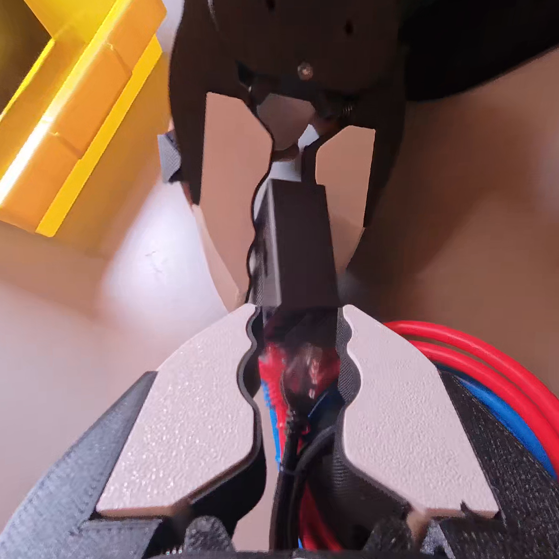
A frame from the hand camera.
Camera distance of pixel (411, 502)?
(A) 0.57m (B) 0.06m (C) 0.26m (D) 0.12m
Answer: B
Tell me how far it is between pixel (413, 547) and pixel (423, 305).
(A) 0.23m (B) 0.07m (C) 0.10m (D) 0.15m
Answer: D
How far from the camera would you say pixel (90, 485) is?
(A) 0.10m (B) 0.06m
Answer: B
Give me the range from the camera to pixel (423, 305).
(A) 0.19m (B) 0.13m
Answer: A
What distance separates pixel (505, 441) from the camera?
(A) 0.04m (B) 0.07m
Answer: B
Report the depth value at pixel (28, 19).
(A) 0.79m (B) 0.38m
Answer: B
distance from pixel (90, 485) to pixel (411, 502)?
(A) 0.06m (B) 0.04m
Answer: A
